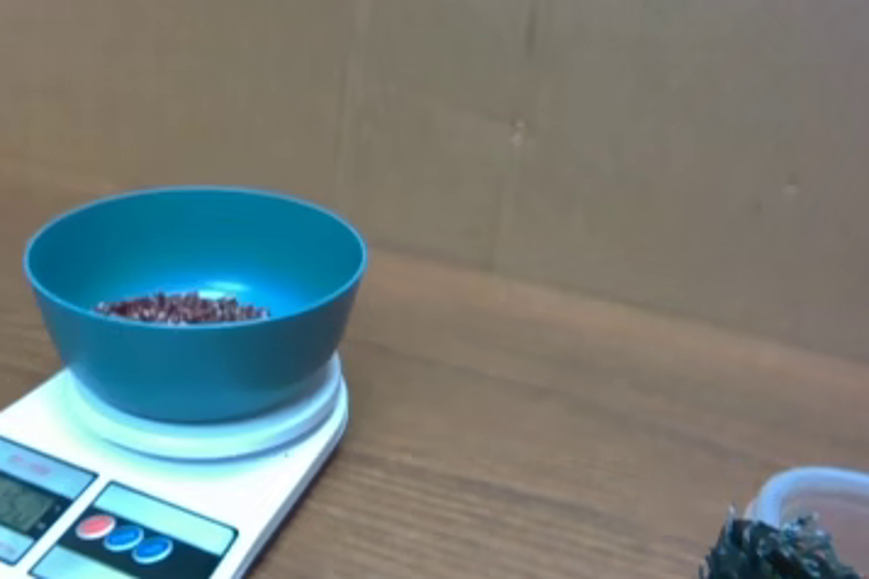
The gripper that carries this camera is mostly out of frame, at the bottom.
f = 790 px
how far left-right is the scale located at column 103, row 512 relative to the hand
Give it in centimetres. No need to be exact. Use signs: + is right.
-10
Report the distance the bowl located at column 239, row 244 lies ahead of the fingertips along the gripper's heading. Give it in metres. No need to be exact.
0.36
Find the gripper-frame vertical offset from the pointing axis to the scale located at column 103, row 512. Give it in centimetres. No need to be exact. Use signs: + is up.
-16
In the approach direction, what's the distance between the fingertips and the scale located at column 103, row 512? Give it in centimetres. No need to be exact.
19
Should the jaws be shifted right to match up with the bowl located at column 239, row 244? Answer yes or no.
no
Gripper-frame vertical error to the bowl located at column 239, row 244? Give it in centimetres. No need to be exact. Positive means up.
-11
